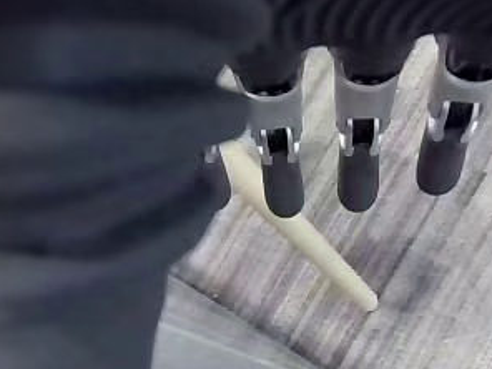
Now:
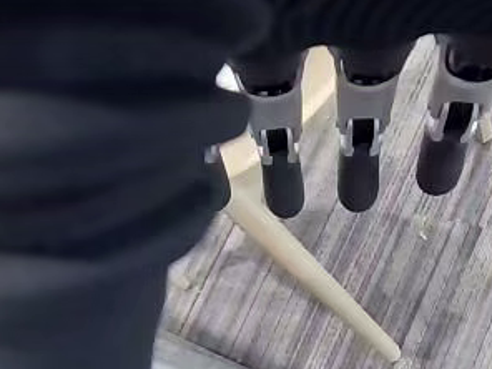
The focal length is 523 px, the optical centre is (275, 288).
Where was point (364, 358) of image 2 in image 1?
[340, 305]
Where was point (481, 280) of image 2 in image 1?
[475, 231]
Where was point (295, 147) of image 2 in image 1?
on the gripper
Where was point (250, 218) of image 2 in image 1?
hidden
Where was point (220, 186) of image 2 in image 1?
on the gripper
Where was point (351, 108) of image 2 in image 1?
on the gripper
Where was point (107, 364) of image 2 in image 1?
on the gripper
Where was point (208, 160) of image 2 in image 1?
on the gripper
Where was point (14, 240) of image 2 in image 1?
on the gripper
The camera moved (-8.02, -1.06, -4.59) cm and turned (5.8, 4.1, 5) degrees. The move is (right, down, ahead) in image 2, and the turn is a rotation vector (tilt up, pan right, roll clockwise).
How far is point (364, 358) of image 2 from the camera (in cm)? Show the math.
In image 1: (340, 305)
Lens distortion: small
Corrected for the turn = (340, 305) rotated by (-5.8, -4.1, -5) degrees = (306, 354)
Disparity in x = 306 - 364 = -58 px
Pixels from centre = 306 - 275 = 31 px
Depth = (focal length * move right - pixels from centre * move ahead) / disparity = (523 * (-8.02) - 31 * (-4.59)) / (-58) = (-4194.46 - (-142.29)) / (-58) = -4052.17 / (-58) = 69.9 cm
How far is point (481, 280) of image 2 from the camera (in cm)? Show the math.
In image 1: (475, 231)
Lens distortion: small
Corrected for the turn = (475, 231) rotated by (-5.8, -4.1, -5) degrees = (429, 270)
Disparity in x = 429 - 481 = -52 px
Pixels from centre = 429 - 275 = 154 px
Depth = (focal length * move right - pixels from centre * move ahead) / disparity = (523 * (-8.02) - 154 * (-4.59)) / (-52) = (-4194.46 - (-706.86)) / (-52) = -3487.6 / (-52) = 67.1 cm
